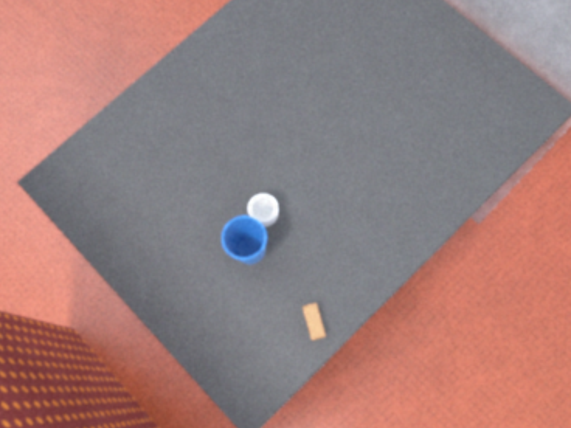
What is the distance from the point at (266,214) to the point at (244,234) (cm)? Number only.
5.1
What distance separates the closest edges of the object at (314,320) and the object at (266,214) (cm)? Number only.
14.1
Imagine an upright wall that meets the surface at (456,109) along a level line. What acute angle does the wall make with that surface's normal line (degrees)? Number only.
0
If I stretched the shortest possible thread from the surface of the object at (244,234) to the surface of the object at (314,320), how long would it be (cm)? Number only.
9.9
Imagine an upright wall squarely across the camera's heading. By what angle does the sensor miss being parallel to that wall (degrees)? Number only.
73
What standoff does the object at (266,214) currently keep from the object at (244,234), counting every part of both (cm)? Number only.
1.3
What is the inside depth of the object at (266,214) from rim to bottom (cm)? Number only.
2.9
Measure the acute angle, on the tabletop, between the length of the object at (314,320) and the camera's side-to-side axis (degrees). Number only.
75
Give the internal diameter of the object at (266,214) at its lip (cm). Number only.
3.7
